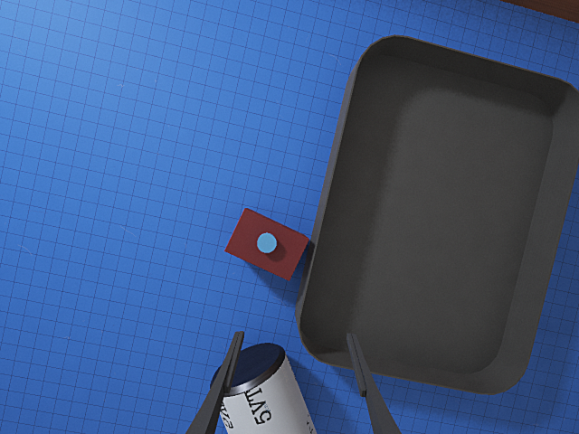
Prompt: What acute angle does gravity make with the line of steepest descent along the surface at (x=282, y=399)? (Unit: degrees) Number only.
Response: 48

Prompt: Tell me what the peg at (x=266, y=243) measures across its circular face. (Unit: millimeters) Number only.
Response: 17

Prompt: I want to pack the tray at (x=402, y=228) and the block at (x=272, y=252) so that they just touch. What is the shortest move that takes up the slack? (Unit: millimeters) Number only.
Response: 7

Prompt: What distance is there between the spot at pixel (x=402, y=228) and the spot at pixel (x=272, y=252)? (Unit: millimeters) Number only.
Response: 145

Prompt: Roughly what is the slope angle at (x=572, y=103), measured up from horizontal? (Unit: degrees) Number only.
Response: 90

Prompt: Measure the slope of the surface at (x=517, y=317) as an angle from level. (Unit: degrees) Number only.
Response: 90

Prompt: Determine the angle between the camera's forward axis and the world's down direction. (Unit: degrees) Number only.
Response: 4

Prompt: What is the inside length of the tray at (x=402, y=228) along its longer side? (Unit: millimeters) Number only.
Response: 315

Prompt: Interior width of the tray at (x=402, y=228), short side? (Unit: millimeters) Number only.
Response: 233

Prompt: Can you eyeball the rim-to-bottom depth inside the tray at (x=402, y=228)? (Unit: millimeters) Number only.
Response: 35

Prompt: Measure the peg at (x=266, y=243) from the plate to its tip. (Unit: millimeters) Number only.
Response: 6

